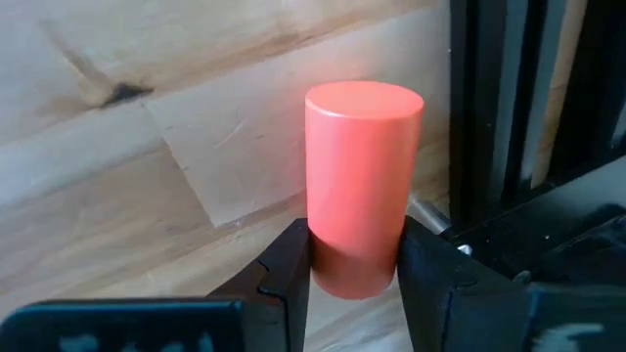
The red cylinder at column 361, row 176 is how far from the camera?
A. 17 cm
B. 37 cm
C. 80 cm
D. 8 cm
D. 8 cm
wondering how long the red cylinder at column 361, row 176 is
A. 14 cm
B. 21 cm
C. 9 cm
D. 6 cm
D. 6 cm
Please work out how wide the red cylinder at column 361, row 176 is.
3 cm
